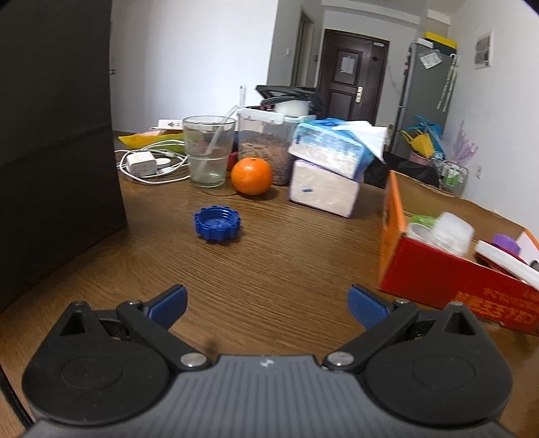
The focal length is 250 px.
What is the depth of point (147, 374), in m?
0.049
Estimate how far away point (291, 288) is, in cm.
23.6
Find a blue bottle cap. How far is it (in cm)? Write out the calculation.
Pixel: (217, 228)
Opposite edges: (194, 224), (240, 224)
Size in pixels = 240 - 194 = 46 px
Real size ≈ 5.2 cm
Distance from the camera = focal length × real size / size in pixels = 250 × 5.2 / 46 = 28.3 cm
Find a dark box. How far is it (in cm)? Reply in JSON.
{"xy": [57, 152], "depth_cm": 17.1}
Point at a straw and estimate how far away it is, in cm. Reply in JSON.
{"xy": [216, 136], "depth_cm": 35.7}
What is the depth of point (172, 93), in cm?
271.3
